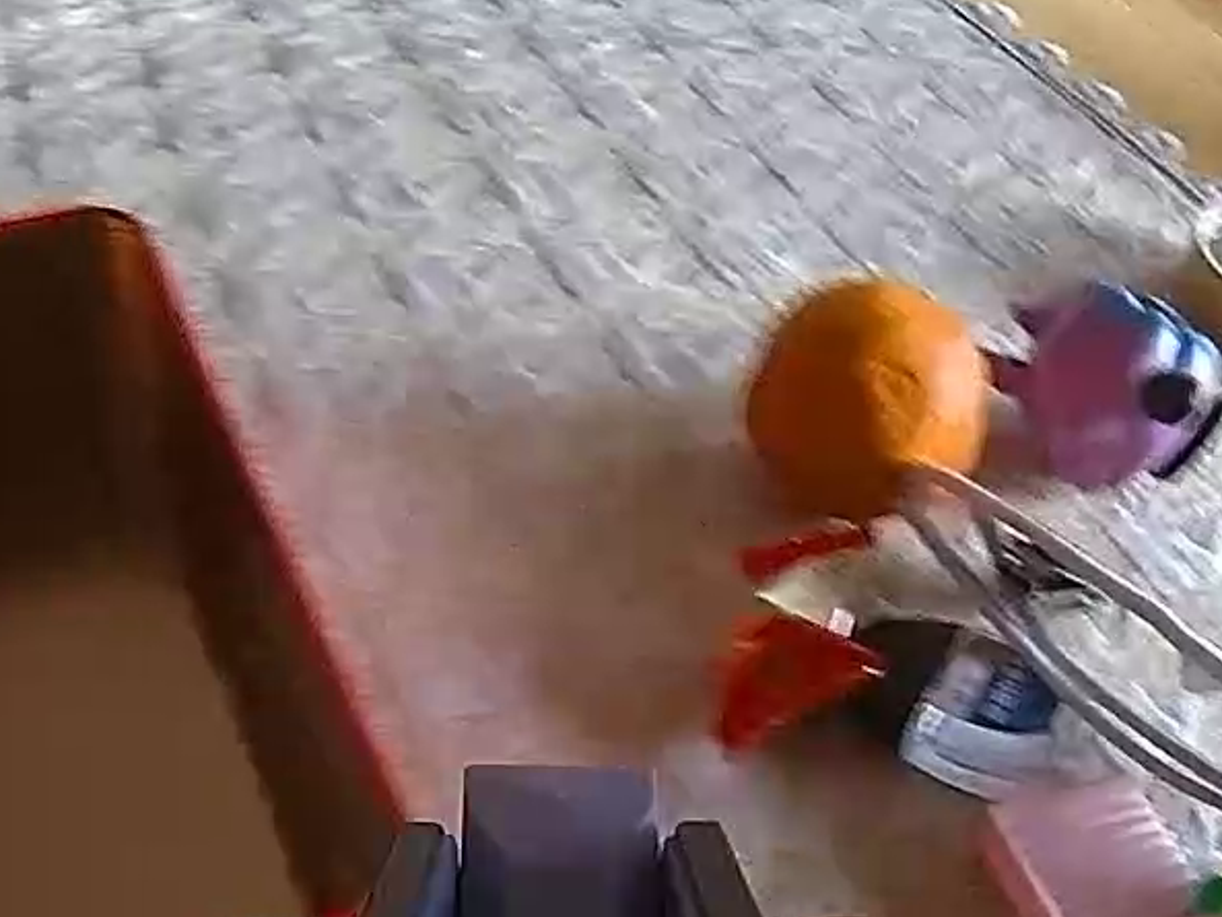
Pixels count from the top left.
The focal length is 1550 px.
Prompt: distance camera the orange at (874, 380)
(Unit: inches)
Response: approx. 12.2 inches

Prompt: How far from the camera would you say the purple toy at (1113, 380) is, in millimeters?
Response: approx. 327 millimeters

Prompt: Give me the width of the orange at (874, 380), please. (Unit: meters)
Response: approx. 0.052 meters

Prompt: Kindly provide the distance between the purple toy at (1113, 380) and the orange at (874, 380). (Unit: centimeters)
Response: approx. 6.0 centimeters

